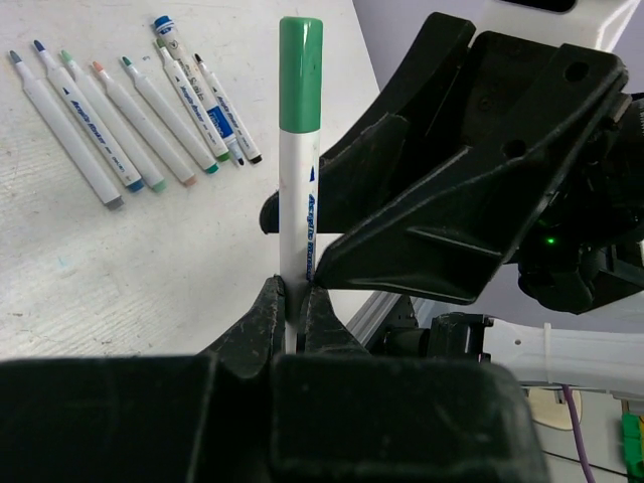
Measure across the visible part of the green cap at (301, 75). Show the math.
Actual span ≈ 1.2 cm
Edges: (280, 75), (321, 75)
Span in the image = 321 - 280 = 41 px
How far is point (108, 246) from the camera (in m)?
0.28
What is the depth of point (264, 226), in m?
0.15
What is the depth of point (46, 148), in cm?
25.8
